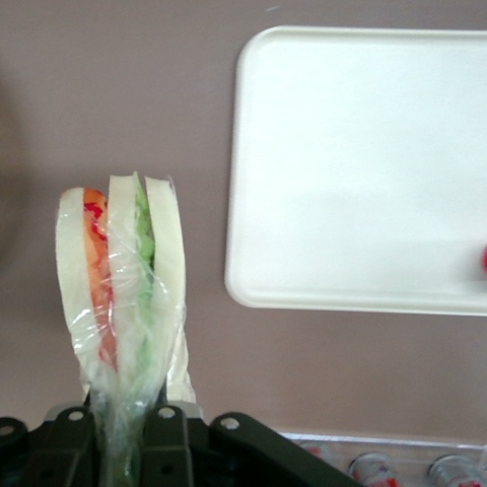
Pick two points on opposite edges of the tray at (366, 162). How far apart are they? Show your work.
Actual size ≈ 27.1 cm
Edges: (366, 310), (372, 29)
Size in pixels = √((372 - 366)² + (310 - 29)²) = 281 px
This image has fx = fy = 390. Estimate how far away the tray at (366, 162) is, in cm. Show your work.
Depth = focal length · actual size / size in pixels = 390 · 27.1 / 281 = 37.6 cm
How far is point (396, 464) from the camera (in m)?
0.481
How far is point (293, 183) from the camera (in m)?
0.385
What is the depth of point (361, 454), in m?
0.479
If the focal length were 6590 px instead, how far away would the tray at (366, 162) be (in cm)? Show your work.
Depth = focal length · actual size / size in pixels = 6590 · 27.1 / 281 = 635.5 cm
